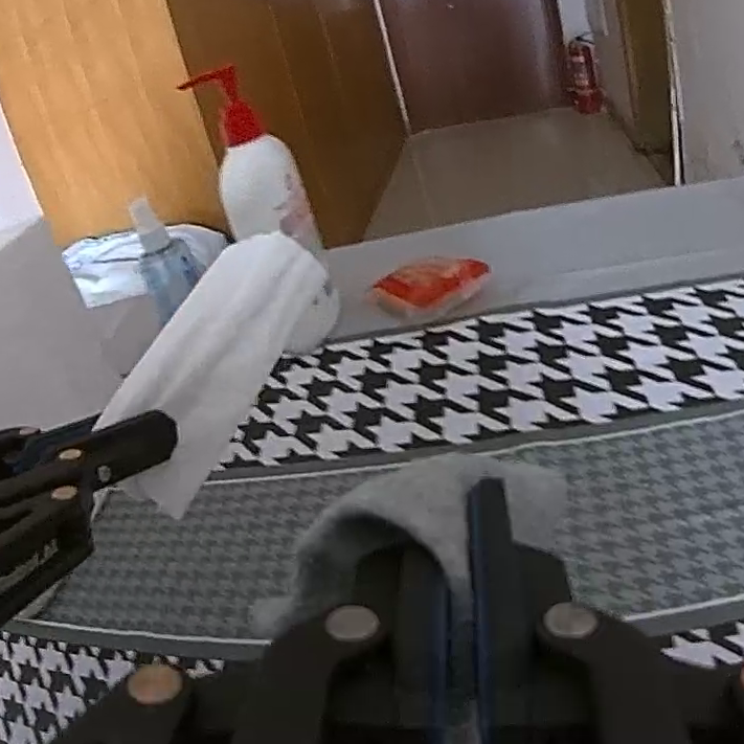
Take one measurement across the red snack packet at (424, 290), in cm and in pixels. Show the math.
Physical size ≈ 8.4 cm
Edge pixels: (376, 304), (489, 273)
Apparent size = √((489 − 376)² + (304 − 273)²) = 117 px
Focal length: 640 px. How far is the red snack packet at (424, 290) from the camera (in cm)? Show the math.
Depth = focal length × physical size ÷ apparent size = 640 × 8.4 ÷ 117 = 45.9 cm
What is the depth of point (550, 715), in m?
0.063
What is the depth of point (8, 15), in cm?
117.4
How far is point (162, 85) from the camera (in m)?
1.299
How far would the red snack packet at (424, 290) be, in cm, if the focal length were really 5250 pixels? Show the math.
Depth = focal length × physical size ÷ apparent size = 5250 × 8.4 ÷ 117 = 376.9 cm
